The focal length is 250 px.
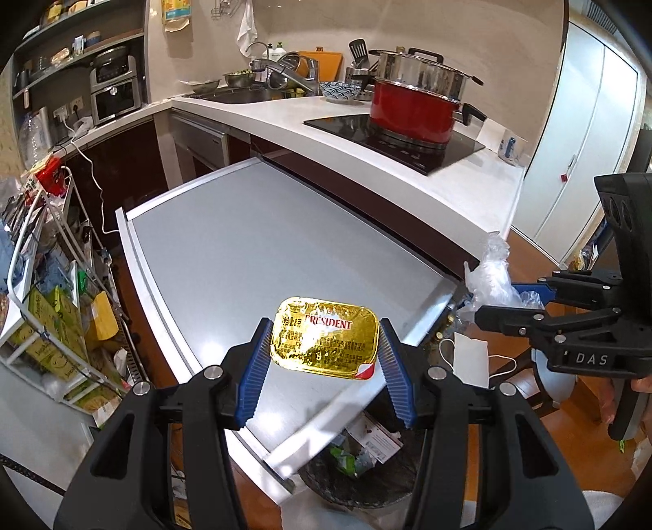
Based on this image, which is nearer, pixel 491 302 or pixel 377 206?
pixel 491 302

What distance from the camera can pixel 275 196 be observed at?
483mm

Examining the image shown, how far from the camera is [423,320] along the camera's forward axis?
309 mm

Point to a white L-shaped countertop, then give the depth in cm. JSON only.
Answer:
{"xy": [261, 116], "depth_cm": 50.8}

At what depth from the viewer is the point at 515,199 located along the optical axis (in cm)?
36.5

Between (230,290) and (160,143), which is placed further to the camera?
(160,143)

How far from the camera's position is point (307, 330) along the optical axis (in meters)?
0.111

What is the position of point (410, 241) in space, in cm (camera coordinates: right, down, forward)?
(15.1, -4.2, 41.9)

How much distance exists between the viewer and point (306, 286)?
0.339 meters

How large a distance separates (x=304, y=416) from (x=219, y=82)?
53.33 inches

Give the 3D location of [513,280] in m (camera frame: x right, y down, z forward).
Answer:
(1.372, 0.106, 1.431)

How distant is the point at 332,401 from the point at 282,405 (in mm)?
53

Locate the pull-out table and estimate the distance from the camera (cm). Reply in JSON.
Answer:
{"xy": [261, 245], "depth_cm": 38.6}

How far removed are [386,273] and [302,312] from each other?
0.272 meters

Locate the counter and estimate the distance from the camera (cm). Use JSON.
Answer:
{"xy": [461, 192], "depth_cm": 33.4}

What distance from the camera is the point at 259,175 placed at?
1.767ft

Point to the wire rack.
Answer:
(53, 285)

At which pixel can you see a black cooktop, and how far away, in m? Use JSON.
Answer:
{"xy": [412, 153], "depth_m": 0.403}

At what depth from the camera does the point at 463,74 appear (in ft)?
1.063

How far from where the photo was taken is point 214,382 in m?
0.069

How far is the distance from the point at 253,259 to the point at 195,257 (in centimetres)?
9.5

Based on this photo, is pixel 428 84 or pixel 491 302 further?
pixel 428 84
